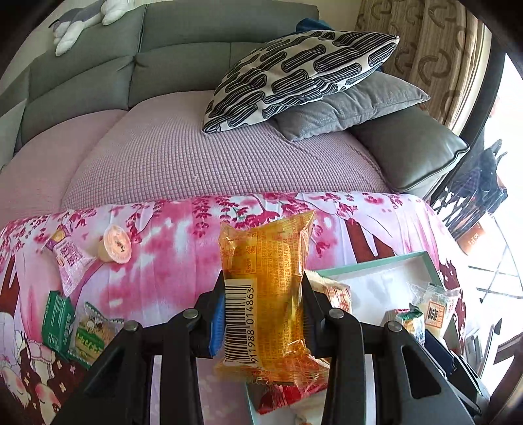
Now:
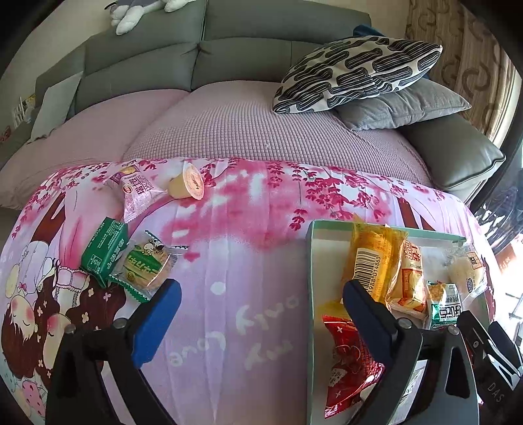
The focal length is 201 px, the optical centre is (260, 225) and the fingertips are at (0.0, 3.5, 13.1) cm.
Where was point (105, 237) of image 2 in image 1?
[54, 314]
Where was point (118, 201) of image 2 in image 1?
[58, 268]
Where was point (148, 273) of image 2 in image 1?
[95, 352]
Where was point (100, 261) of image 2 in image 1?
[56, 339]
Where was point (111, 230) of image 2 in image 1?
[57, 307]
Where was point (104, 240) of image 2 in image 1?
[54, 317]
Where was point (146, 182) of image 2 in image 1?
[75, 250]
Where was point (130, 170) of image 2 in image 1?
[60, 236]
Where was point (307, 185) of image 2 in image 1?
[236, 227]
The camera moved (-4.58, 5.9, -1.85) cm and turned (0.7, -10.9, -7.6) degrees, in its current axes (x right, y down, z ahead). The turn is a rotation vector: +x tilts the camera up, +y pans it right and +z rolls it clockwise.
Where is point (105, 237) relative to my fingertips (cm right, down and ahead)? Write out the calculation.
Same point in image 1: (54, 314)
Lens distortion: too large to triangulate
Depth ≈ 17.7 cm
Right of the camera ≈ -17.4 cm
Down from the camera ≈ 1.4 cm
Offset = (right, down, depth) − fingertips = (-17.4, 1.4, 17.7) − (0.0, 3.5, 13.1) = (-17.4, -2.1, 4.6) cm
If I closed now, would that point be between the fingertips? no
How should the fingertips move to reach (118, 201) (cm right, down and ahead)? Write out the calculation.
Same point in image 1: (58, 268)
Lens distortion: too large to triangulate
Depth ≈ 23.2 cm
Right of the camera ≈ -20.1 cm
Down from the camera ≈ -3.3 cm
Offset = (right, down, depth) − fingertips = (-20.1, -3.3, 23.2) − (0.0, 3.5, 13.1) = (-20.1, -6.8, 10.1) cm
If I closed now, would that point be between the fingertips? no
